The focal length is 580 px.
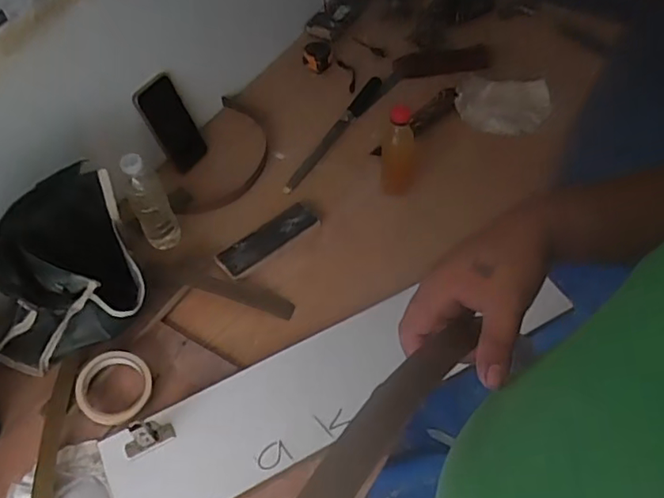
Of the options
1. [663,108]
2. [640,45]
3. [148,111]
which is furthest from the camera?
[663,108]

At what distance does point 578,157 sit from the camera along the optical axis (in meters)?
1.232

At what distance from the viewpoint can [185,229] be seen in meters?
0.996

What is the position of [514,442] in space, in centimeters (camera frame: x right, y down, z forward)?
(9.7, 10.3, 30.2)

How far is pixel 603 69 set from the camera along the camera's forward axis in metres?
1.191

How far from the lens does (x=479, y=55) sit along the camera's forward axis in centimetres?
119.6

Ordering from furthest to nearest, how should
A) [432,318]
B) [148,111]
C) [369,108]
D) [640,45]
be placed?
[640,45] → [369,108] → [148,111] → [432,318]

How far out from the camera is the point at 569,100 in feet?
3.739

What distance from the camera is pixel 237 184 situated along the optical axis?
42.51 inches

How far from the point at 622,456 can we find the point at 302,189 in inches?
31.96

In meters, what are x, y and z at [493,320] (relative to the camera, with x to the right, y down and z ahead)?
(0.109, 0.048, 0.384)

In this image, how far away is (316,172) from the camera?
1.020m

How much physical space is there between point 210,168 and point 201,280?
27.6 centimetres

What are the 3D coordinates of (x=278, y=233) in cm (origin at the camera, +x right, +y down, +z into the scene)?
(-8.6, -2.5, 94.4)

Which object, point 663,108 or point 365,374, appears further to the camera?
point 663,108

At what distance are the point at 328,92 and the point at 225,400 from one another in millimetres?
710

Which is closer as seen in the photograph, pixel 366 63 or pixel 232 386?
pixel 232 386

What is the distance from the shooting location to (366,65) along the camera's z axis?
1.156 metres

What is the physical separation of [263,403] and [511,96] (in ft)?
2.425

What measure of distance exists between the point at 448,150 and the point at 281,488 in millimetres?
660

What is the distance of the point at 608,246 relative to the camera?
15.81 inches

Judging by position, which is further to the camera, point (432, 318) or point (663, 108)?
point (663, 108)

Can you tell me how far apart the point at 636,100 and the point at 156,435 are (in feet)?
4.069
